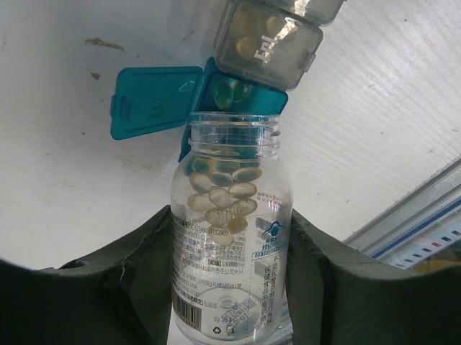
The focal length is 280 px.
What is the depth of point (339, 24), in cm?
13.0
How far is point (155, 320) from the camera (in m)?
0.098
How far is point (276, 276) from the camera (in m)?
0.112
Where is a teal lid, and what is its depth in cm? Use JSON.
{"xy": [154, 100], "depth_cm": 10.2}
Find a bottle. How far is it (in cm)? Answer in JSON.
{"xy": [233, 192], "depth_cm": 10.0}
